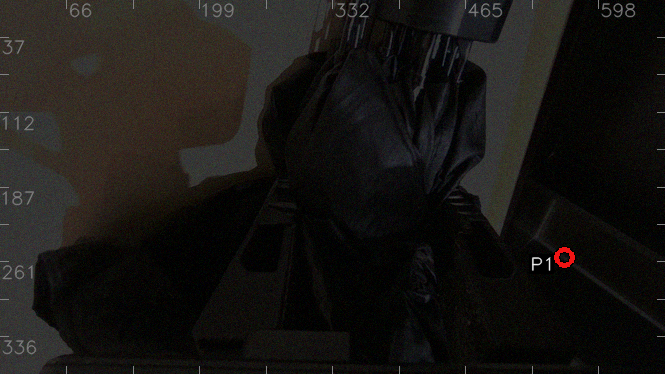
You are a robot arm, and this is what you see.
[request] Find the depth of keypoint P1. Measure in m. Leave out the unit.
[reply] 0.562
